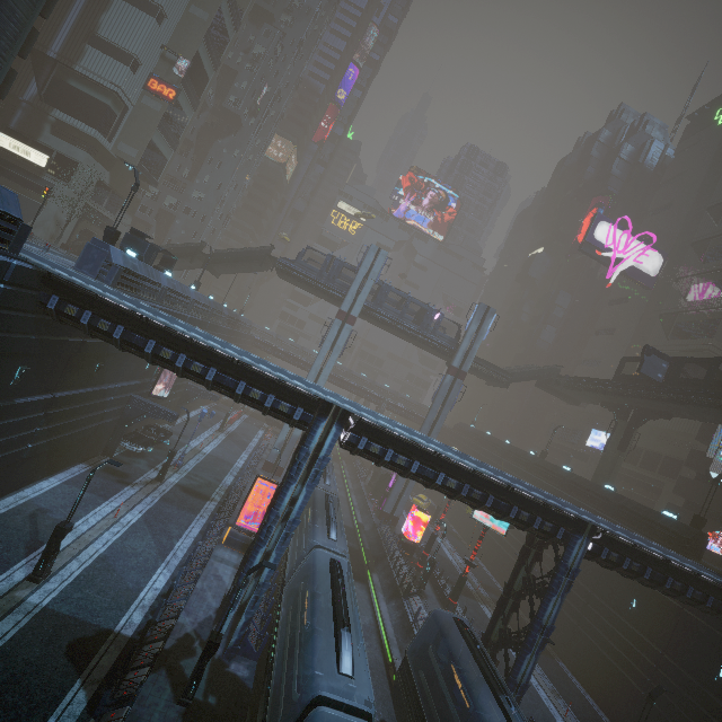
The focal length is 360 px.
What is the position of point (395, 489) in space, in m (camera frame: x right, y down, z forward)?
(3.85, 14.32, 40.38)

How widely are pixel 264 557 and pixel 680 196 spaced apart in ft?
268

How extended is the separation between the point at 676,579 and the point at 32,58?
6871cm

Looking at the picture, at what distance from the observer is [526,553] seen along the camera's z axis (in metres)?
20.0

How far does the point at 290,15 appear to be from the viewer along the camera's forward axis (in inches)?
2360

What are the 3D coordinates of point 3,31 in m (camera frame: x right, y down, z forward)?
(-18.85, -17.42, 19.06)

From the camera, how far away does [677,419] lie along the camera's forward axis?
44.7 metres

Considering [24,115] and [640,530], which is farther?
[24,115]

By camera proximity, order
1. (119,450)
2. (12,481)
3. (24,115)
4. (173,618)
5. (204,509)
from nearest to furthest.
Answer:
(173,618) < (12,481) < (204,509) < (119,450) < (24,115)

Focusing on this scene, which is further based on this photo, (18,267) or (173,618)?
(173,618)

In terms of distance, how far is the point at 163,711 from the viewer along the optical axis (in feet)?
41.5

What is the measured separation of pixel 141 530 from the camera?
2095cm

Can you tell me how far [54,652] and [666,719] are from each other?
32443 mm

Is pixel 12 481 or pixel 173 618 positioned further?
pixel 12 481

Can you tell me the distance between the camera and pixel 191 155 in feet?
196

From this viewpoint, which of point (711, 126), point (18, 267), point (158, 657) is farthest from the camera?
point (711, 126)

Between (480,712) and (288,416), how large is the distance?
13.4 m

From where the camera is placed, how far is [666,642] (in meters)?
23.5

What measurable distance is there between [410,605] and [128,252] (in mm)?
30468

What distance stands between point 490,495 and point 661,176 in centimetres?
9128

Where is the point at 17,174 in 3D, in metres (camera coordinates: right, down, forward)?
(-35.30, -19.18, 37.09)

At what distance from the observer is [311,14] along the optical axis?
60344 millimetres

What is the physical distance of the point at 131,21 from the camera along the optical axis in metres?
38.1
